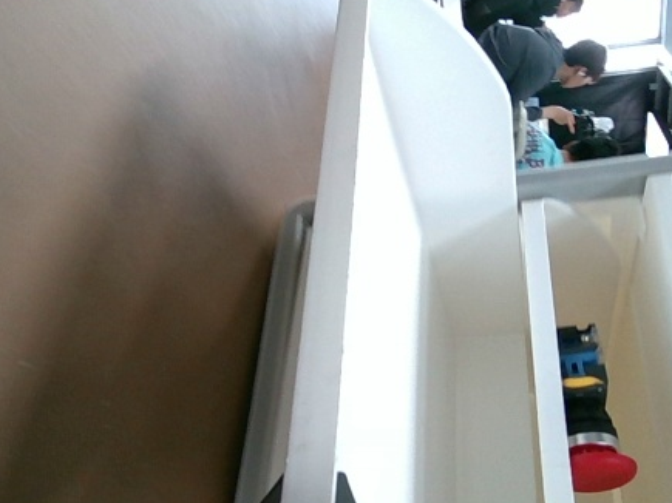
Question: What's the z-distance of the red-capped at pixel column 593, row 443 from the camera (centimeters)? Roughly is fine. Write numbers in words.
Answer: twenty-six centimetres

Question: Camera-to-spot at column 439, row 488 range (centimeters)? Roughly is fine. Write numbers in words.
Answer: thirty centimetres

Question: Which is at less depth: the spot at column 238, row 79 or the spot at column 98, row 443?
Answer: the spot at column 98, row 443

